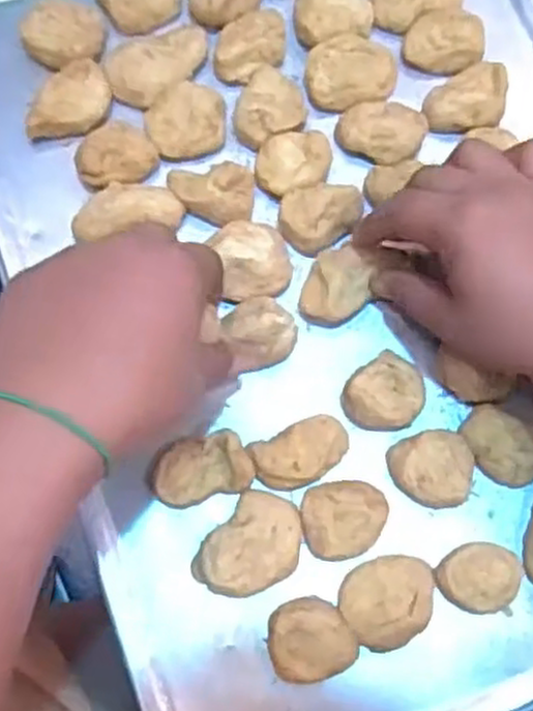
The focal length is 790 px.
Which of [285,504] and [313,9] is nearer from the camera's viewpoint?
[285,504]

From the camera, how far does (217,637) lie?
370 millimetres

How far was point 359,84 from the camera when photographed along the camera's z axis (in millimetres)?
433

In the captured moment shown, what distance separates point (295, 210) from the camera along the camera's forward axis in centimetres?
41.1

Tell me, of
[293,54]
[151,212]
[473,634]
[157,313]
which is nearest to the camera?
[157,313]

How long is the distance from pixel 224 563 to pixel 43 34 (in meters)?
0.29

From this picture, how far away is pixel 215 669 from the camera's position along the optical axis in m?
0.37

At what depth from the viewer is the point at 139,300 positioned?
0.29 m

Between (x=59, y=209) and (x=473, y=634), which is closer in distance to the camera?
(x=473, y=634)

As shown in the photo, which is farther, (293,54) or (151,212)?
(293,54)

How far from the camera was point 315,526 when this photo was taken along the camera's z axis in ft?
1.22

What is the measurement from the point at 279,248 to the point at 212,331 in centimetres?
9.3

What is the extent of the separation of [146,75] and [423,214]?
175 millimetres

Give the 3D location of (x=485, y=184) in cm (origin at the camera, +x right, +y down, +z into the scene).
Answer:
(9.5, -7.4, 34.1)

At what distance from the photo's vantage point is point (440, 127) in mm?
434

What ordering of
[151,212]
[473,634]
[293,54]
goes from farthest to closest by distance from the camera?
[293,54] > [151,212] > [473,634]

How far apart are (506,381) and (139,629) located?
21.7 cm

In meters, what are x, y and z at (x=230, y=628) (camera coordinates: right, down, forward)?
(-0.017, 0.131, 0.372)

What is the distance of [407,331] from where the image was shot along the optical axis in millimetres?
416

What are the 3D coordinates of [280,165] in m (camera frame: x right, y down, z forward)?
(0.008, -0.099, 0.419)

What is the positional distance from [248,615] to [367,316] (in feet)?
0.54

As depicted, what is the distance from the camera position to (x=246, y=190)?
0.43 metres

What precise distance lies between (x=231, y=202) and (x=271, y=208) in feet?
0.08
